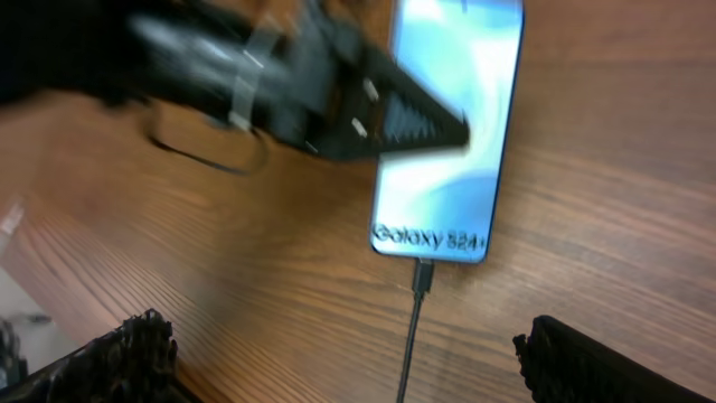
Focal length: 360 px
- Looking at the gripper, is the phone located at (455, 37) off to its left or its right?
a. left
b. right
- b
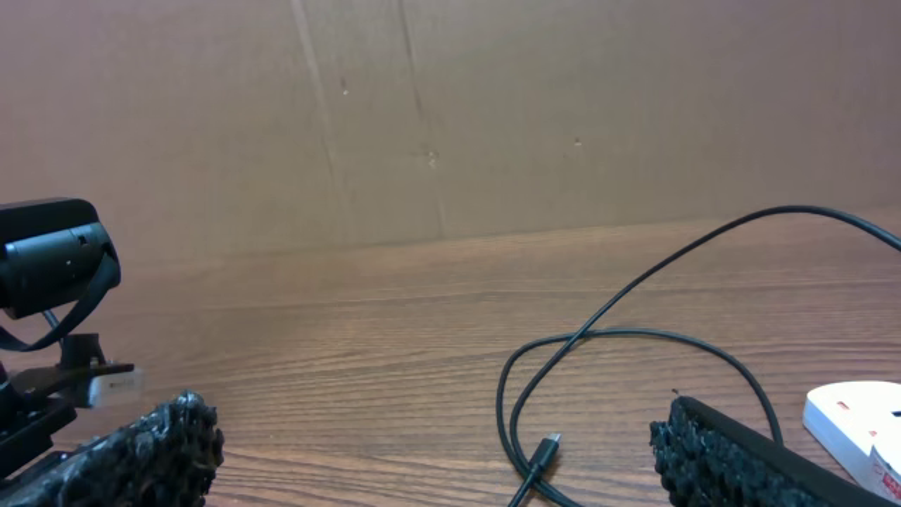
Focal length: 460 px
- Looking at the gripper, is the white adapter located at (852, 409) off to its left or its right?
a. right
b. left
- a
